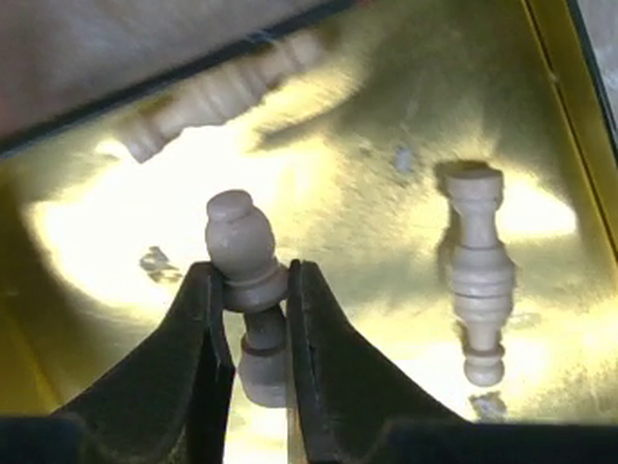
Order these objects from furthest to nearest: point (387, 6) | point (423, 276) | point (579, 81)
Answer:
point (423, 276)
point (387, 6)
point (579, 81)

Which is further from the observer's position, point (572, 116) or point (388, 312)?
point (388, 312)

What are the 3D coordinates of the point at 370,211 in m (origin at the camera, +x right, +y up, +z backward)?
(0.017, 0.006, -0.216)

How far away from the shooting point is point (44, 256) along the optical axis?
22.8cm

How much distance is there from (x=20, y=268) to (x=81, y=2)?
81 millimetres

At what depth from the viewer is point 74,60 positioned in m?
0.214

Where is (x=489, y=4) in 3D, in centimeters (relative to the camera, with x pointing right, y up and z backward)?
(4.5, 5.8, -19.8)

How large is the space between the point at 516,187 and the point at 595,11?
0.160 ft

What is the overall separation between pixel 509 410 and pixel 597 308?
3.9cm

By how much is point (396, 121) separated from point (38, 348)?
0.418 ft

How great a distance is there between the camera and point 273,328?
5.24 inches

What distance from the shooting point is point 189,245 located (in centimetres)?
22.4

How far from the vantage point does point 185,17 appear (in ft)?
0.683

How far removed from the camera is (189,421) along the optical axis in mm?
77

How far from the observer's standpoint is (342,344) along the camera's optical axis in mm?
102

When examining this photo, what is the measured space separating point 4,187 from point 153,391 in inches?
6.23

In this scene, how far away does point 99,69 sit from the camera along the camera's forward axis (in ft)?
0.703

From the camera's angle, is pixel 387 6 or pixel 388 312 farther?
pixel 388 312

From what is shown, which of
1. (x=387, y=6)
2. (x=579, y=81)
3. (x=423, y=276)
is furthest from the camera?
(x=423, y=276)

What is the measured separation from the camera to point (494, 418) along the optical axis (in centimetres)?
23.0

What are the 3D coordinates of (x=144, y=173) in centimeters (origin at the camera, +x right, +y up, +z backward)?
(-4.7, 1.7, -21.9)
